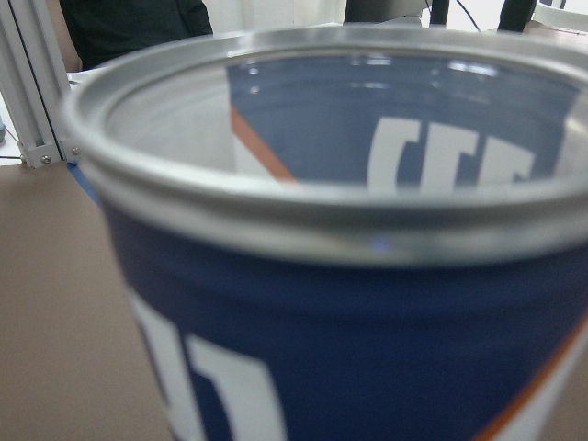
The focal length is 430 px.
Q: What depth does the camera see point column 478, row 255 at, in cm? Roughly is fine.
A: About 12 cm from the camera.
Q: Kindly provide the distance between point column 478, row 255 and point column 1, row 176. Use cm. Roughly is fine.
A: Best guess: 50 cm.
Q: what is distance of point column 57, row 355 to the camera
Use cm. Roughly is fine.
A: That's 27 cm.
